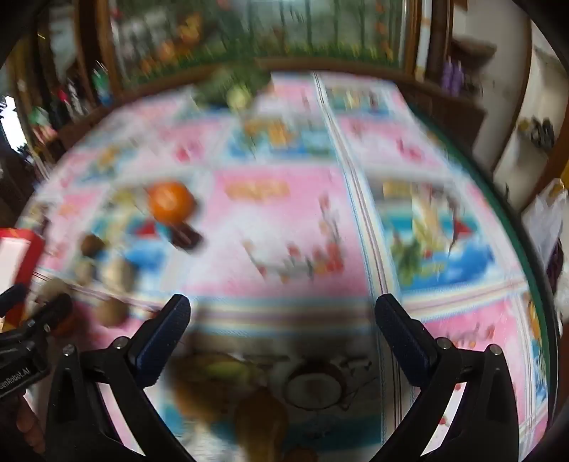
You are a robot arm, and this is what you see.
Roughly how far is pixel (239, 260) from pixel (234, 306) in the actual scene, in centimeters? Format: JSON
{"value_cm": 3.6}
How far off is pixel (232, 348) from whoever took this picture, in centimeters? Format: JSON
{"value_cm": 11.8}
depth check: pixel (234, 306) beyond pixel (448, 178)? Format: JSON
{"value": false}
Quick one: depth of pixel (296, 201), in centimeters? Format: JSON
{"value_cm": 19.6}
